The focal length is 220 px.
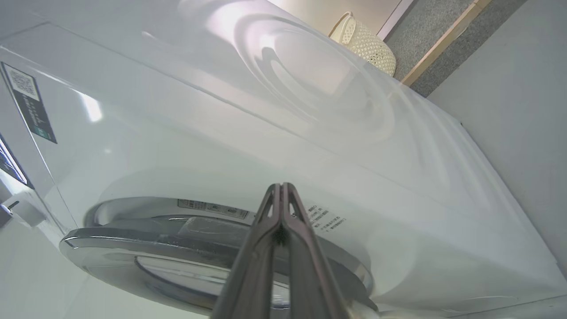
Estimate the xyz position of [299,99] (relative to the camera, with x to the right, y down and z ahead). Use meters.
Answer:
(0.021, -0.067, 0.251)

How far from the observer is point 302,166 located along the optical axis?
0.190 metres

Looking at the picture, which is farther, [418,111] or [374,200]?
[418,111]

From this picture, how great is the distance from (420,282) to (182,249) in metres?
0.316

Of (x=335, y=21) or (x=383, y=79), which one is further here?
(x=335, y=21)

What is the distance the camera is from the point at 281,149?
18.9cm

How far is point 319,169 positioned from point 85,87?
184mm

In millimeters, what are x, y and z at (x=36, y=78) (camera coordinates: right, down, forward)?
(-162, -53, 136)

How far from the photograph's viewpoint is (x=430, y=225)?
22.5 cm

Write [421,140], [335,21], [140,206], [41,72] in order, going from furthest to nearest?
1. [335,21]
2. [421,140]
3. [140,206]
4. [41,72]

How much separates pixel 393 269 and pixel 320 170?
0.622 ft

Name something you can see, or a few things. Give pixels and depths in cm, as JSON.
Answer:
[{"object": "washing machine door", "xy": [133, 239], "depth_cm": 19.8}]

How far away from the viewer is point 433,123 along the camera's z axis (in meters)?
0.457

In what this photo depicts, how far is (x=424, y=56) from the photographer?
2.212ft

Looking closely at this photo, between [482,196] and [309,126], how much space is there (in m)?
0.326

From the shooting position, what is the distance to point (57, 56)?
0.474ft

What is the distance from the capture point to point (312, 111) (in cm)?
24.9

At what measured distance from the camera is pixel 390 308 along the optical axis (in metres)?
0.377
